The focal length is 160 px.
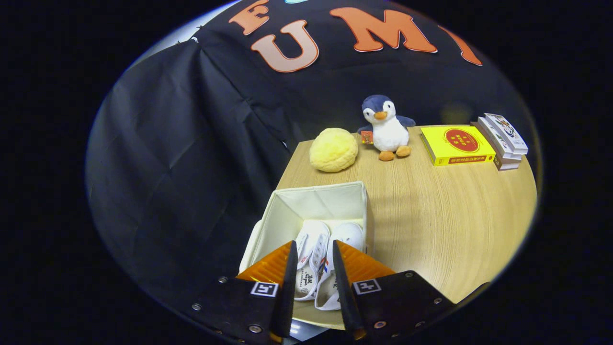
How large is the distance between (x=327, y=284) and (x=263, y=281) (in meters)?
0.240

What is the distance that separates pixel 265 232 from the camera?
0.270 metres

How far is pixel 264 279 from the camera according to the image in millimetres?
76

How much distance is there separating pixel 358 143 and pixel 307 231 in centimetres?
42.2

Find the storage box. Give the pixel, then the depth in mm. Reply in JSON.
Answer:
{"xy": [287, 215], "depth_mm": 334}

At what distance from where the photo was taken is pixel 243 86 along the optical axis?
668 millimetres

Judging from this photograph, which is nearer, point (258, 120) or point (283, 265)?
point (283, 265)

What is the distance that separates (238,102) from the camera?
0.706m

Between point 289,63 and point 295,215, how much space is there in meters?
0.713

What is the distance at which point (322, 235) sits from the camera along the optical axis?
32.3 centimetres

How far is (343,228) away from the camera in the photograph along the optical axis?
315mm

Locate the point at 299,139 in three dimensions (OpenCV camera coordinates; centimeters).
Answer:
(-7.3, -27.8, 94.0)

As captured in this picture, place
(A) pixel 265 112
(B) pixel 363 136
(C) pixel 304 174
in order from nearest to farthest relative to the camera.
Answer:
1. (B) pixel 363 136
2. (C) pixel 304 174
3. (A) pixel 265 112

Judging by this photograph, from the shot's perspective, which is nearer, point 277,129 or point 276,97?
point 276,97

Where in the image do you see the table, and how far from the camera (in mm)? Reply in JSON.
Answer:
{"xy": [431, 220], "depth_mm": 275}

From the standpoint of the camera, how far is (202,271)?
0.540m

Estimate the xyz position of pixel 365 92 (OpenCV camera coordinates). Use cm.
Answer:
(23.0, -42.4, 54.6)

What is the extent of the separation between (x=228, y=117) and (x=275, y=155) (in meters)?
0.384

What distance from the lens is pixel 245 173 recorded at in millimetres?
856
